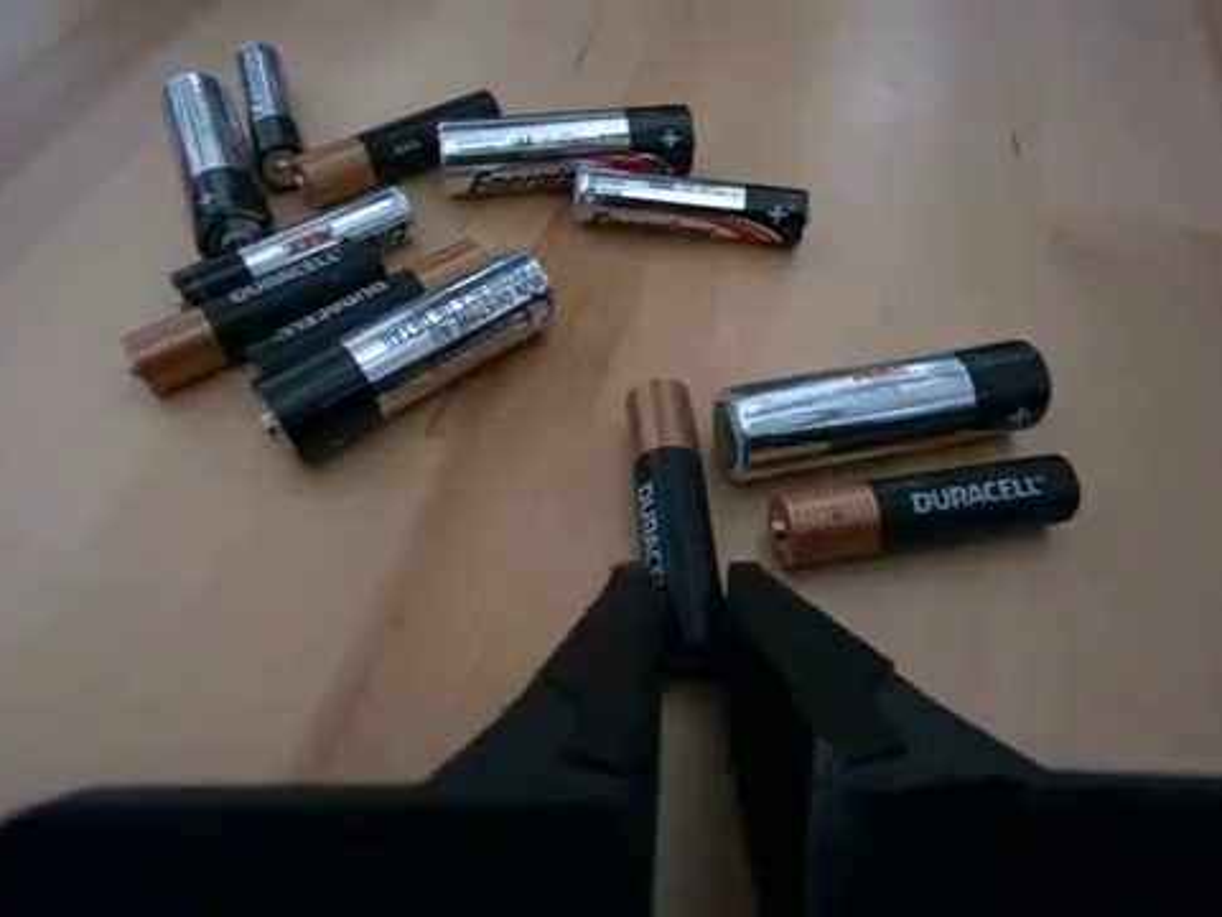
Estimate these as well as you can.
### What would the copper-ended battery at 976,500 measure tip to tip?
approximately 43mm

### How far off is the copper-ended battery at 976,500 from whoever took this picture?
approximately 113mm

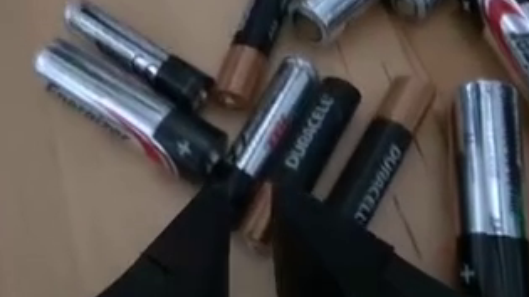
### What would the silver battery at 487,155 measure tip to tip?
approximately 33mm

### How far off is the silver battery at 487,155 from whoever took this picture?
approximately 111mm

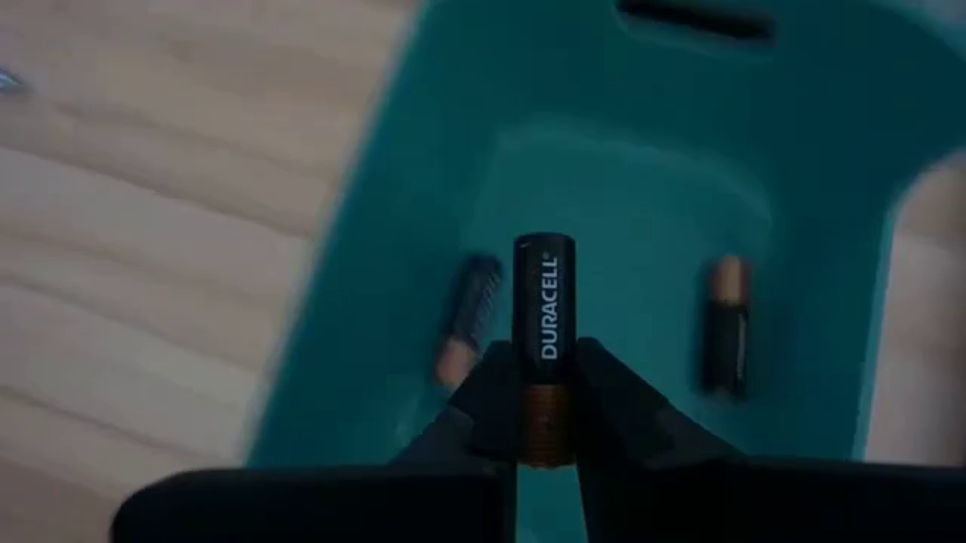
### What would the black-and-copper Duracell battery at 545,251 measure tip to tip?
approximately 45mm

### How far off is the black-and-copper Duracell battery at 545,251 from whoever took this picture?
approximately 101mm

